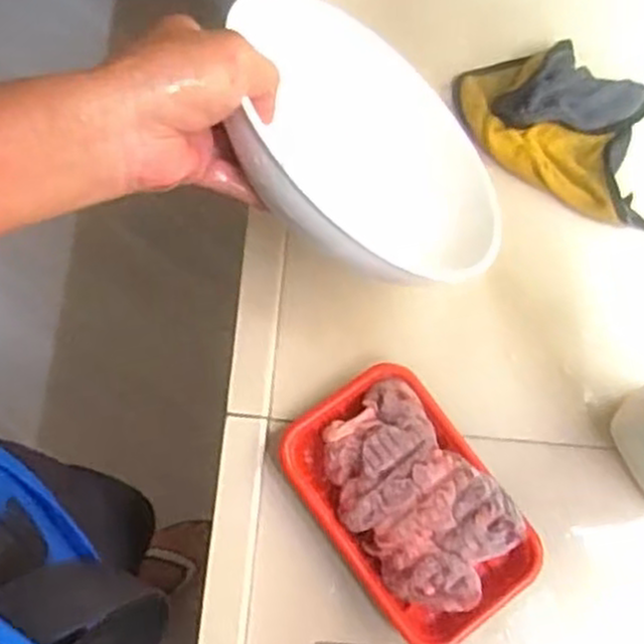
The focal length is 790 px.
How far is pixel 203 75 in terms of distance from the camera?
0.39m

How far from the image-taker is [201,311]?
55.63 inches

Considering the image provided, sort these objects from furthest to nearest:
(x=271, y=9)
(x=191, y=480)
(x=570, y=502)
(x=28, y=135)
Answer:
(x=191, y=480), (x=570, y=502), (x=271, y=9), (x=28, y=135)

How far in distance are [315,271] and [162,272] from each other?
87.7cm

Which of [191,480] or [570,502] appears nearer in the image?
[570,502]

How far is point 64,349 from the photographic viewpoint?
1431 mm

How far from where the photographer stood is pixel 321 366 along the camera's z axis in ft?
1.89

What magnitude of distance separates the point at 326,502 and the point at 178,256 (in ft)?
3.04

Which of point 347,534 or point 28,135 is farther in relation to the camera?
point 347,534

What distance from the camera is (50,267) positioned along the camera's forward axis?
1.42 m

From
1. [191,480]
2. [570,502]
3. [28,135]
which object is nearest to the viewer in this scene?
[28,135]

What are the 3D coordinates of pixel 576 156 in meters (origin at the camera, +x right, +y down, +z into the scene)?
(0.198, -0.129, 0.616)

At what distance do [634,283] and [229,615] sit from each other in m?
0.38

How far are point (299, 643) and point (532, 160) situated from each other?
0.39 meters

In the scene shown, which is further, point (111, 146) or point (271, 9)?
point (271, 9)

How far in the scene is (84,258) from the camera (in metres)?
1.41

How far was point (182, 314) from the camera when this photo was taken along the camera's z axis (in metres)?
1.42

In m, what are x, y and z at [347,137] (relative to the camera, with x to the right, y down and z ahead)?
(0.016, -0.118, 0.509)

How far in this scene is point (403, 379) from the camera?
1.775 ft

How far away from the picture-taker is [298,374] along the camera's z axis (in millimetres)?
575

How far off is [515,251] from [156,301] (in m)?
0.94

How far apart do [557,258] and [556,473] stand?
0.520 feet

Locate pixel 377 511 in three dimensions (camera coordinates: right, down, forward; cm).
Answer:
(3.6, 12.3, 51.1)
